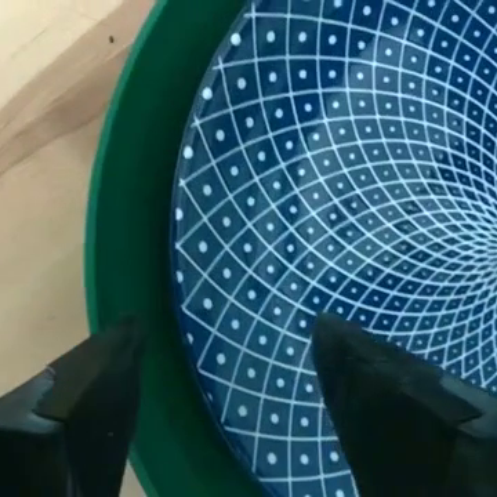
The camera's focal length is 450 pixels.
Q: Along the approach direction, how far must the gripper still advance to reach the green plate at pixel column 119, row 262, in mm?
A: 17 millimeters more.
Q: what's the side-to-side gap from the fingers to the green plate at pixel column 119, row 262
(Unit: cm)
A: It comes to 2.9 centimeters left.
